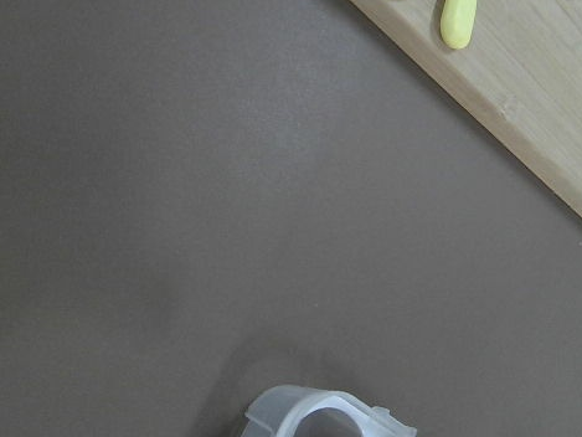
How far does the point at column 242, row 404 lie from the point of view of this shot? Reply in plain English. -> About 24.2 cm from the camera.
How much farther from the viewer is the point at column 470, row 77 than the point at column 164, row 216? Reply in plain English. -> Looks like 8.6 cm.
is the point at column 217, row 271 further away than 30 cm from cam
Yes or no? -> no
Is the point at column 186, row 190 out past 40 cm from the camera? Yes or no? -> no
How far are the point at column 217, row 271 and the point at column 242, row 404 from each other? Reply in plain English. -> Roughly 5.6 cm in a straight line.
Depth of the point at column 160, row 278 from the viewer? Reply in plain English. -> About 22.8 cm.
